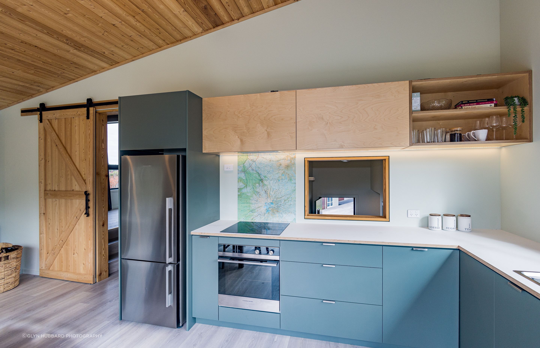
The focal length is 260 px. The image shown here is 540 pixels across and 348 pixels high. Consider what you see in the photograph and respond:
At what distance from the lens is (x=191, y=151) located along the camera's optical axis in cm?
239

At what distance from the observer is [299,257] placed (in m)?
2.15

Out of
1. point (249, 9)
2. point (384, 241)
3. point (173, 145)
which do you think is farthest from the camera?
point (249, 9)

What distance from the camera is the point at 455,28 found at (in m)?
2.40

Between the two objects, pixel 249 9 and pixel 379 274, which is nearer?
pixel 379 274

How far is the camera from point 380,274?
1.99 meters

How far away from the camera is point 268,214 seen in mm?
2816

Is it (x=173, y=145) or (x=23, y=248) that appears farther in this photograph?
(x=23, y=248)

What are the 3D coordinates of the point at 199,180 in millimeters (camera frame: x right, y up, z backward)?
(-696, -62, -2525)

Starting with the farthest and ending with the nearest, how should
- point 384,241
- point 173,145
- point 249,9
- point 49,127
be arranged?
1. point 49,127
2. point 249,9
3. point 173,145
4. point 384,241

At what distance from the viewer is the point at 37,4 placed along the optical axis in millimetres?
2219

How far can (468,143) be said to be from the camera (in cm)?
208

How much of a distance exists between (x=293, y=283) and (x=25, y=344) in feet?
7.54

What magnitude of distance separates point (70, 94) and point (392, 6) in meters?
4.11

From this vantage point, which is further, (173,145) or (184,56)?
(184,56)

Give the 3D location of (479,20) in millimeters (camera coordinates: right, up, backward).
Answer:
(1927, 1410, -2361)

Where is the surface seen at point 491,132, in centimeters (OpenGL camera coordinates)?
(193, 36, -223)

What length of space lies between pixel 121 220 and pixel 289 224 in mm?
1636

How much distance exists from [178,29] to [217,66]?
1.85 ft

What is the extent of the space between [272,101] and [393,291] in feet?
6.21

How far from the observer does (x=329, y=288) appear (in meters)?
2.09

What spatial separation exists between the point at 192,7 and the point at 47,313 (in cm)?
345

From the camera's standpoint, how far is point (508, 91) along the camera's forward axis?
2.19m
